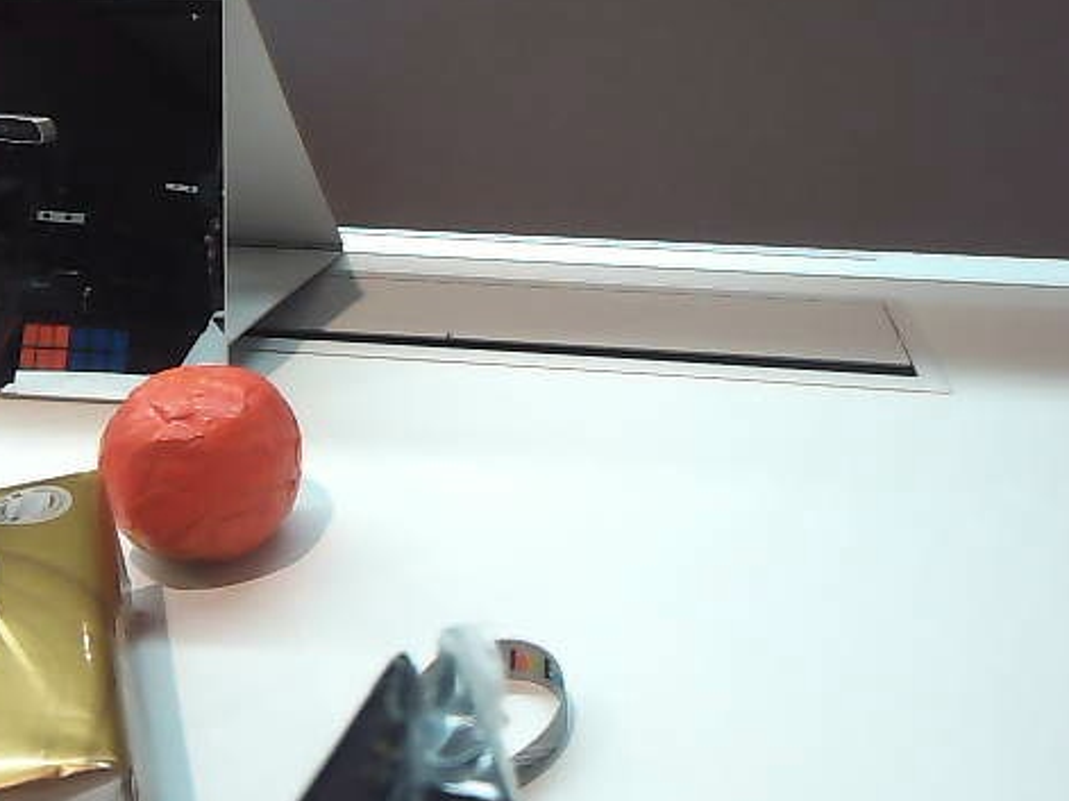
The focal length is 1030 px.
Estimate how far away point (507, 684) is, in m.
0.337
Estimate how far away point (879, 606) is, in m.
0.374
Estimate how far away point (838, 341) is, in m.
0.578
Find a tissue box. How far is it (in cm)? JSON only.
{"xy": [21, 627], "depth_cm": 27.1}
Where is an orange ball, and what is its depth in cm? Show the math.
Location: (203, 443)
Edge pixels: (100, 462), (298, 462)
Size in pixels = 298 − 100 = 198 px
Real size ≈ 6.9 cm
Distance = focal length × real size ÷ size in pixels = 1030 × 6.9 ÷ 198 = 35.9 cm
